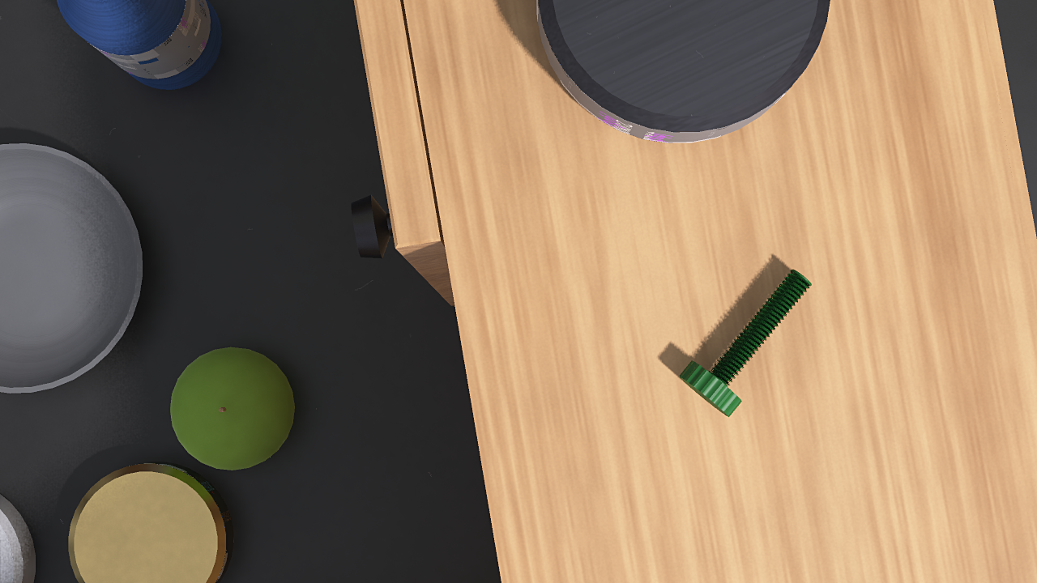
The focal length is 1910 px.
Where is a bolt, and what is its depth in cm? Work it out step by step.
Position in the image: (744, 346)
Opposite edges: (702, 398), (802, 275)
Span in the image = sqrt((802 - 702)^2 + (398 - 275)^2) = 159 px
Actual span ≈ 4.8 cm
Distance = focal length * actual span / span in the image = 1910 * 4.8 / 159 = 57.7 cm
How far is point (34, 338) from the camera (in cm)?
106.0
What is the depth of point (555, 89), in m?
0.584
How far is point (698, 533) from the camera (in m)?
0.578
